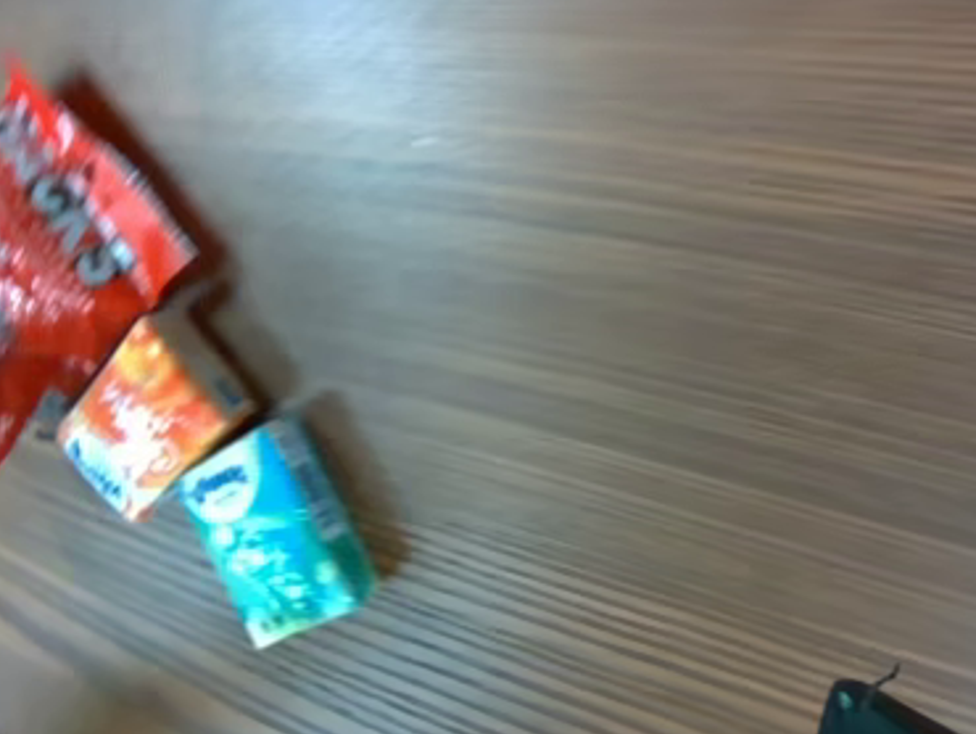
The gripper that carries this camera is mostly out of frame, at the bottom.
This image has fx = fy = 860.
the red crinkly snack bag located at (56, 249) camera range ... 324 millimetres
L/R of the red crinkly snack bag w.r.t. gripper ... left
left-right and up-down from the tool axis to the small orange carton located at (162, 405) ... left 91 millimetres, down 61 millimetres
